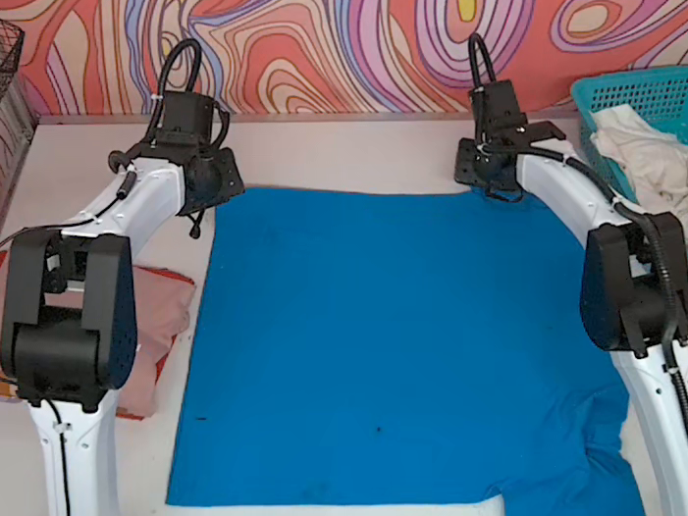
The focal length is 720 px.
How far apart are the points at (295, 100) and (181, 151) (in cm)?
50.7
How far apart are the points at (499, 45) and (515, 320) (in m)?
0.47
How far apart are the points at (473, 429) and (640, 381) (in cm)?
25.4
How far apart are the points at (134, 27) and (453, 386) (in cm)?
72.9
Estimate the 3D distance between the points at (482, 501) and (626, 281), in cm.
32.6
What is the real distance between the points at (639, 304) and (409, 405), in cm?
32.8
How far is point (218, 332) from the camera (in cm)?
97.6
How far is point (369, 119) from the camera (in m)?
1.29
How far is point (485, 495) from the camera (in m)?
0.84
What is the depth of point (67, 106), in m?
1.26
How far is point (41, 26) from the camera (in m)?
1.14
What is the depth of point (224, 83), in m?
1.23
